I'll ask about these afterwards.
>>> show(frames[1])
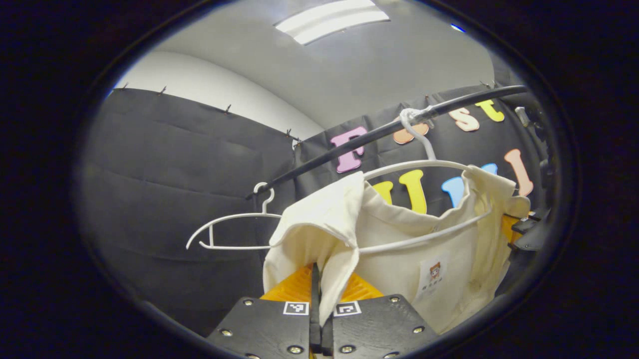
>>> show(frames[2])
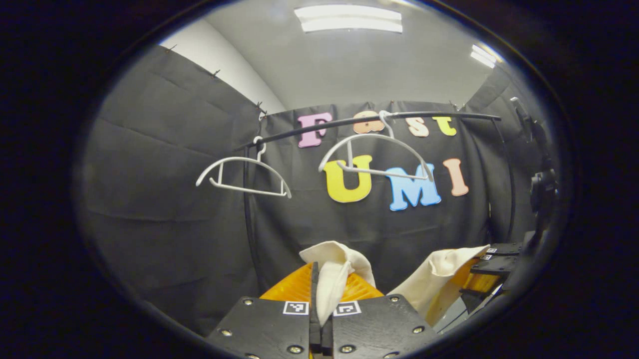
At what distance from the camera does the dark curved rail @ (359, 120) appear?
38.9cm
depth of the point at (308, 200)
97.1cm
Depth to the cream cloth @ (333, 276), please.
10.2cm
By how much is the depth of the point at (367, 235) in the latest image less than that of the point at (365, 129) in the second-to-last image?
17.8cm
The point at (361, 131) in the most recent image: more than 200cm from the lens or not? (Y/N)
N
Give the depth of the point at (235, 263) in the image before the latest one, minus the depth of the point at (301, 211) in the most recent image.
-31.6cm
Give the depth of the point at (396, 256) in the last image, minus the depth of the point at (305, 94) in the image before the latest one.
-159.5cm
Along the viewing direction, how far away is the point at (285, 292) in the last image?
7.8cm
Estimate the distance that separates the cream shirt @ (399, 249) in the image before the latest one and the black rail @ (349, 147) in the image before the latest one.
19.1cm
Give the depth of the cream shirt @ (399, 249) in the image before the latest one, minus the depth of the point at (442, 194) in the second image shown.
-64.6cm
